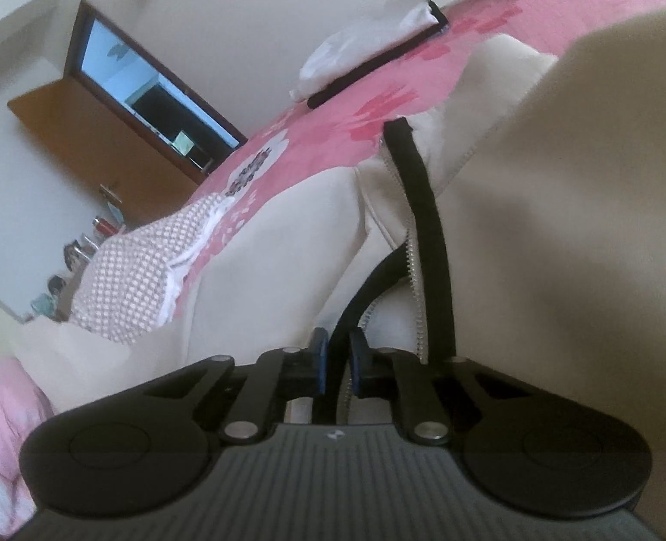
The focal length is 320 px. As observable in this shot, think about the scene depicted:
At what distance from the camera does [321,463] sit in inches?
1.94

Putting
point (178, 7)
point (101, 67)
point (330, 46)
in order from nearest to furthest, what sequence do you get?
1. point (330, 46)
2. point (178, 7)
3. point (101, 67)

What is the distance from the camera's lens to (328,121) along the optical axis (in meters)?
0.42

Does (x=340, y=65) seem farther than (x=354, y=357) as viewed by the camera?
Yes

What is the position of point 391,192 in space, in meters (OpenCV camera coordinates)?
(0.033, -0.044, 0.177)

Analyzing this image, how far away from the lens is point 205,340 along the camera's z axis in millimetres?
214

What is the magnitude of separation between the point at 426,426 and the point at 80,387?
18.41 inches

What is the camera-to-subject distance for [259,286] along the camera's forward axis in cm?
20.6

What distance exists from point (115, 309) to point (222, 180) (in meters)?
0.46

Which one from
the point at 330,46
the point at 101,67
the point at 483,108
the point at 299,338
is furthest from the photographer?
the point at 101,67

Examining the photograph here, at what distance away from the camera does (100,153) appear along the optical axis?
1633 millimetres

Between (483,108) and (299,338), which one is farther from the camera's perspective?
(299,338)

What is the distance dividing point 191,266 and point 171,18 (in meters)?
1.63

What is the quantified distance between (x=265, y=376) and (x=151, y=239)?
474mm

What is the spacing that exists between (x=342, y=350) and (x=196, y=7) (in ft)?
5.88

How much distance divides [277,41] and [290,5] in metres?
0.21

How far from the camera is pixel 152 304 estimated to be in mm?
423

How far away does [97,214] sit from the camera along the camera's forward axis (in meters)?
1.65

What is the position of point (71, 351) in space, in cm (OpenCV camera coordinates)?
(-39.5, 12.7, 35.8)

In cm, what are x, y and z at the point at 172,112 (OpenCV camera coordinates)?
(-123.4, -119.7, 203.6)

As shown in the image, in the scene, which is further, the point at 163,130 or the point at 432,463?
the point at 163,130

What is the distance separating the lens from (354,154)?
29.5 cm

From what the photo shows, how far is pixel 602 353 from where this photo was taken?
0.223ft
